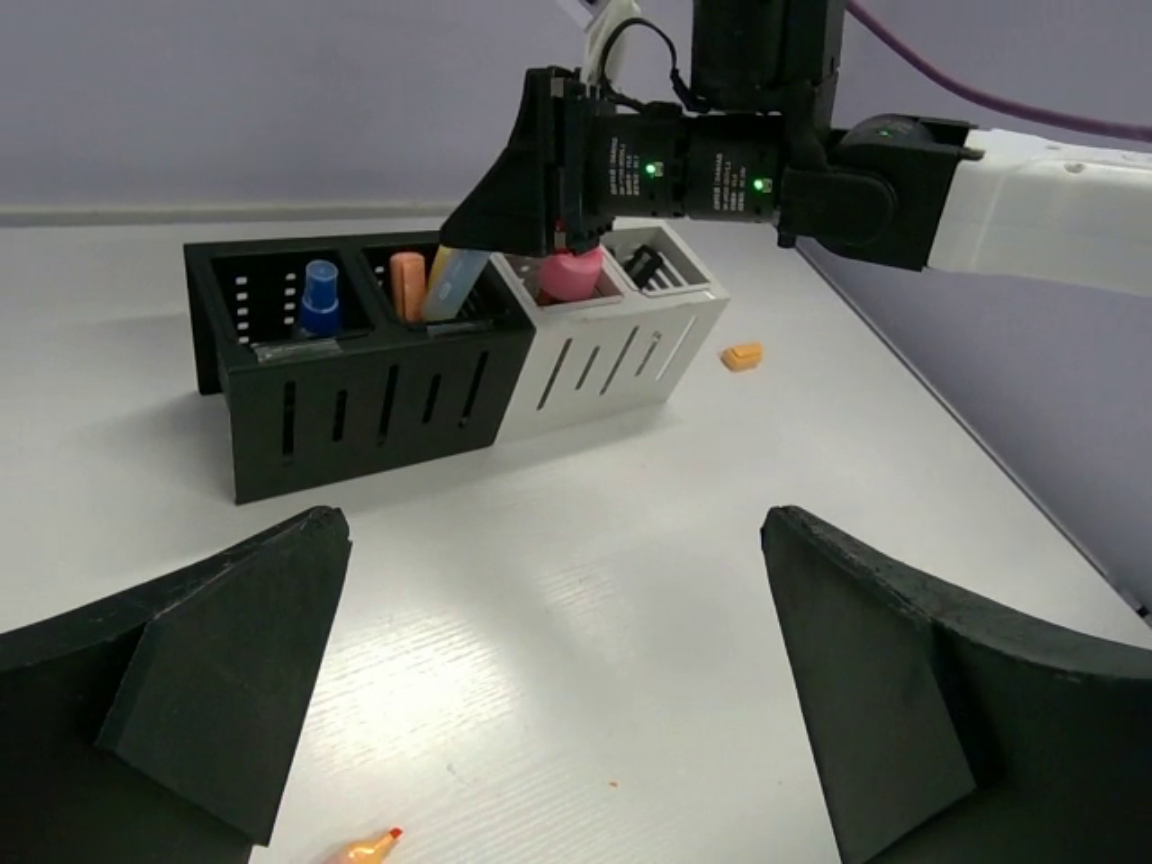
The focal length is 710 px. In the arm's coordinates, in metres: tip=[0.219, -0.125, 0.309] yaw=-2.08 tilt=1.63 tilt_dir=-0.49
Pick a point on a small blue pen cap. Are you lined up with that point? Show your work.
Small blue pen cap: pixel (321, 297)
Where the gripper would land if it went straight down: (395, 843)
Error right in the image ≈ -0.099 m
Error up in the image ≈ 0.241 m
Image right, in the arm's axes = (cos(yaw), sin(yaw)) = (cos(-2.08), sin(-2.08)) = (-0.487, -0.873)
Image up, in the arm's axes = (-sin(yaw), cos(yaw)) = (0.873, -0.487)
Move = error right · image right + error up · image up = -0.099 · (-0.487, -0.873) + 0.241 · (0.873, -0.487) = (0.259, -0.031) m
Goal = tip + move = (0.219, -0.125) + (0.259, -0.031) = (0.478, -0.156) m
Length of the move = √(0.259² + (-0.031)²) = 0.261 m
Lined up (within 0.02 m)? 0.261 ≥ 0.02, so no
